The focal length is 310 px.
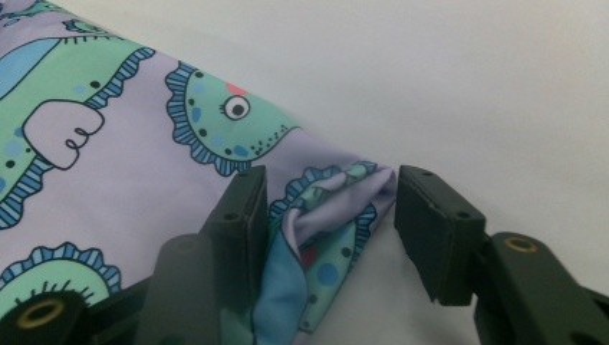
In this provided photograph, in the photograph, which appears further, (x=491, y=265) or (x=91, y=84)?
(x=91, y=84)

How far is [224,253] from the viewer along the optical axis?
0.070 meters

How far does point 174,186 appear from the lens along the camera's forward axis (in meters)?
0.110

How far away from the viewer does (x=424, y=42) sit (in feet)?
0.513

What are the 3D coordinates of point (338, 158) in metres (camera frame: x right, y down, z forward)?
(0.011, -0.004, 0.101)

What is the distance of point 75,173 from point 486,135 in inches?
6.28

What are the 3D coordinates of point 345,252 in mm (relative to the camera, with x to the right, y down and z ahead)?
(12, 23, 90)

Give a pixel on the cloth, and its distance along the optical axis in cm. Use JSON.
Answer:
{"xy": [108, 178], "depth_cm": 11.2}

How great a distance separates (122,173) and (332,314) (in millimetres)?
88

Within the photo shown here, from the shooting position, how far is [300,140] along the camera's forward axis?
0.346 feet

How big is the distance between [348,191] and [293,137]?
2.8cm

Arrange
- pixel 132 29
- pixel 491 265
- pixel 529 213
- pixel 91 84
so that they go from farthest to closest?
pixel 132 29, pixel 91 84, pixel 529 213, pixel 491 265

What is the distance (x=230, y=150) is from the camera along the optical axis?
0.113 m

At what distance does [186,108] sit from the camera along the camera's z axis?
4.90 inches

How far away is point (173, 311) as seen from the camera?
0.051 metres

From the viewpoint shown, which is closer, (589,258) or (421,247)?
(421,247)

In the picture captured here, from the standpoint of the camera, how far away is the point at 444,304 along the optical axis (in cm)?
7.2

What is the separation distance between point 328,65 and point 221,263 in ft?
0.368
